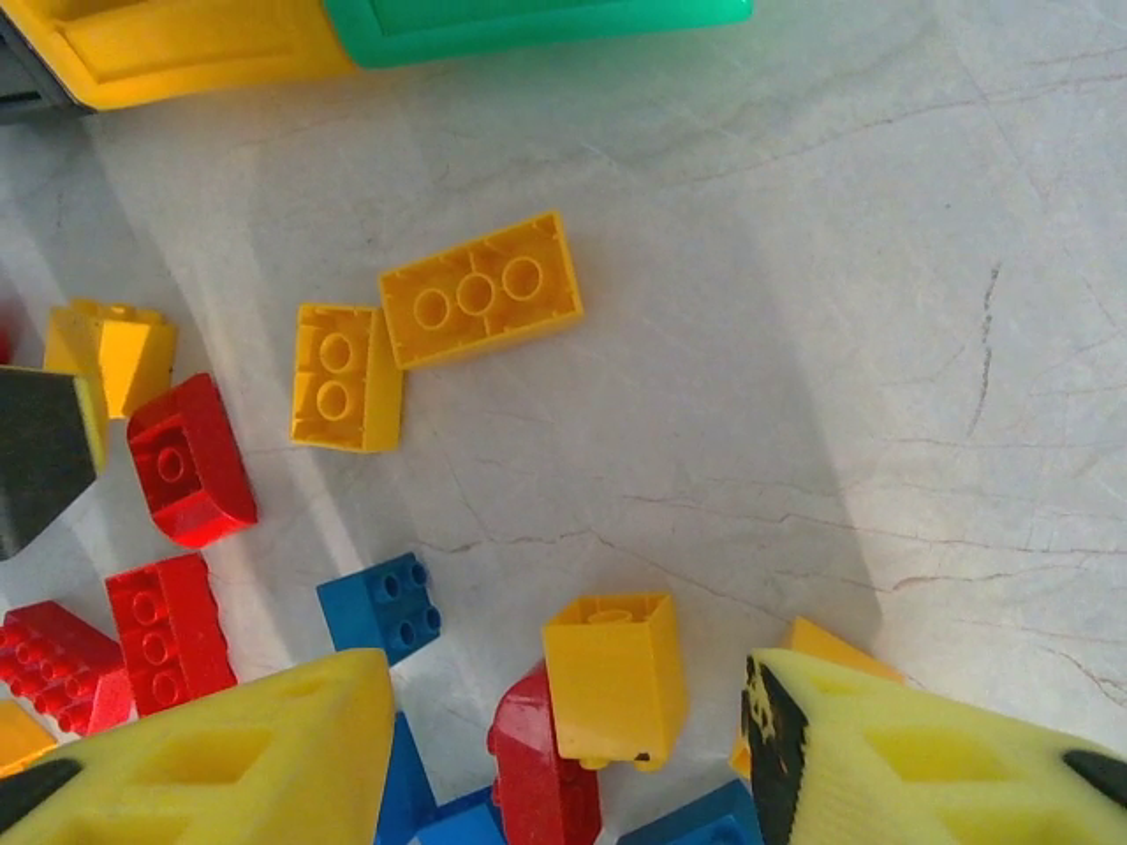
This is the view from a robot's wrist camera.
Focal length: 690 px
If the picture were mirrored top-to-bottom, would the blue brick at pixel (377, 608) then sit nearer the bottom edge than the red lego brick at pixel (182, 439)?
no

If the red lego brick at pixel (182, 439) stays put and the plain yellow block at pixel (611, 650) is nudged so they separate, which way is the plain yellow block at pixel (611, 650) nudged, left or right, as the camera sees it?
right

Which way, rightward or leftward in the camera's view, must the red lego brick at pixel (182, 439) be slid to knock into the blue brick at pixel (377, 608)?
rightward

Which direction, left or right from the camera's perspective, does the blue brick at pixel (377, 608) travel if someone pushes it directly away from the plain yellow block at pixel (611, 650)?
left

